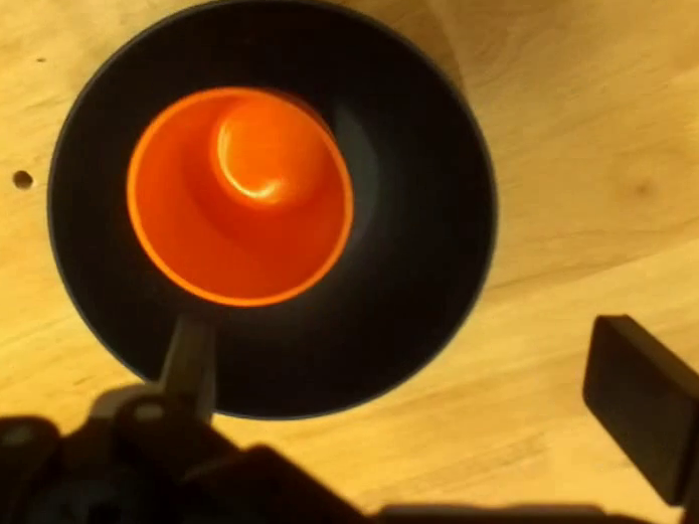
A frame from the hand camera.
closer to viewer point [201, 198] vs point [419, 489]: point [201, 198]
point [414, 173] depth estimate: 32 centimeters
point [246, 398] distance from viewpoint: 33 centimeters
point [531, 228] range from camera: 36 centimeters
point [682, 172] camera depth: 35 centimeters
